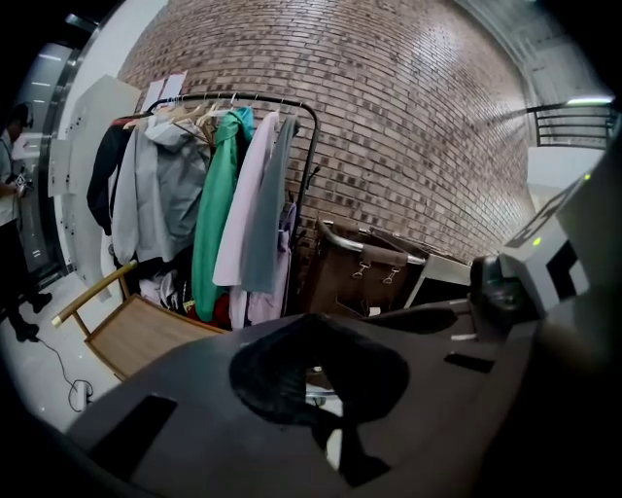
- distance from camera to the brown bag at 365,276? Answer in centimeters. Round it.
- about 41 centimeters
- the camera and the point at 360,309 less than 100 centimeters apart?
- yes
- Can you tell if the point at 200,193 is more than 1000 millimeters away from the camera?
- no
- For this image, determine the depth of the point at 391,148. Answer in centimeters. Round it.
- about 72 centimeters
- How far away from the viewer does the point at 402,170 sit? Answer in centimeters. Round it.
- about 76 centimeters
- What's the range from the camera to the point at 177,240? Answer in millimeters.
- about 602 millimeters
